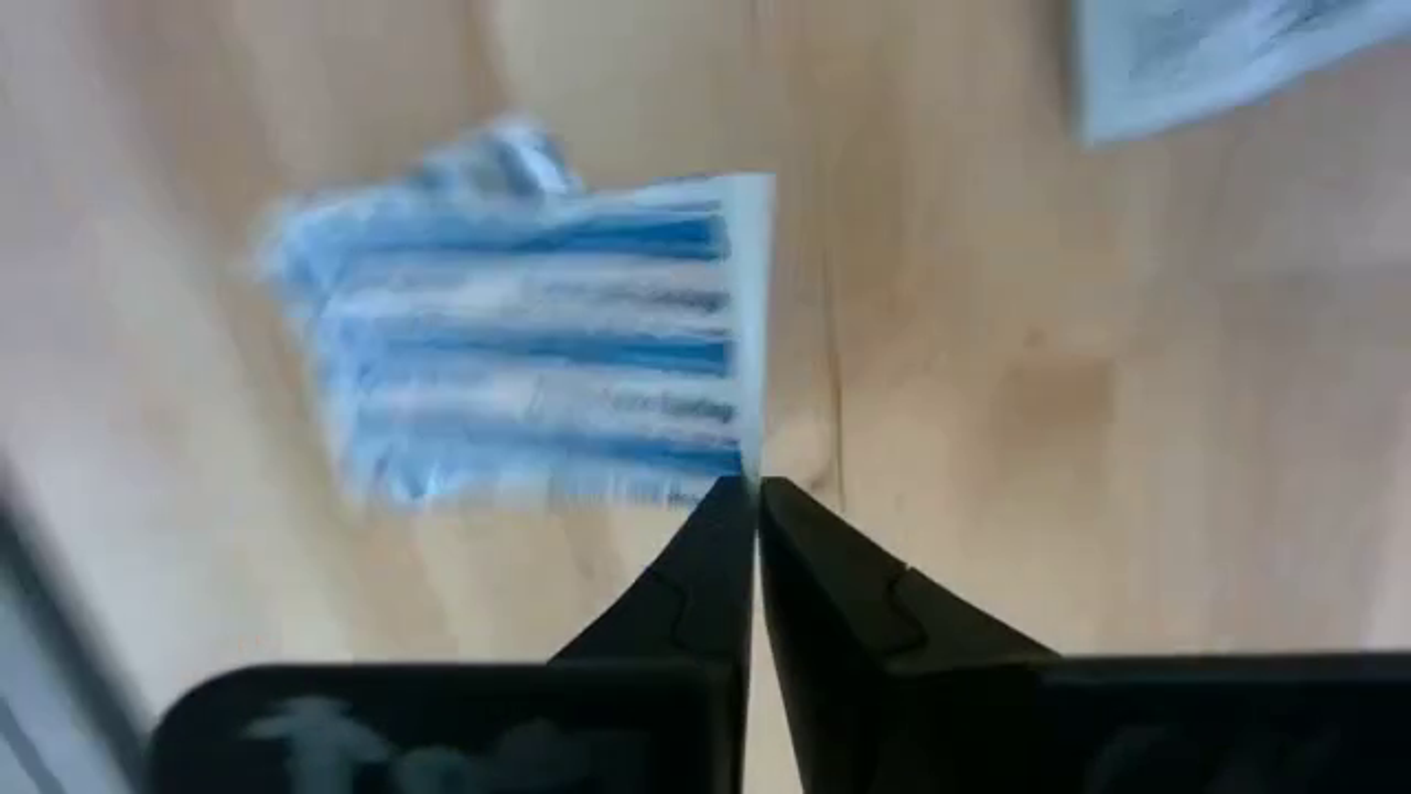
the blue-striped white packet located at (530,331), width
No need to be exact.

9 centimetres.

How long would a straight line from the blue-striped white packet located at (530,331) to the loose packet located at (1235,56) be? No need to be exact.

11 centimetres.

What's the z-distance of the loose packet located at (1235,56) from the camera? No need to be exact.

9 centimetres.

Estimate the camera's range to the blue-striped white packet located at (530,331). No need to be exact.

12 centimetres.

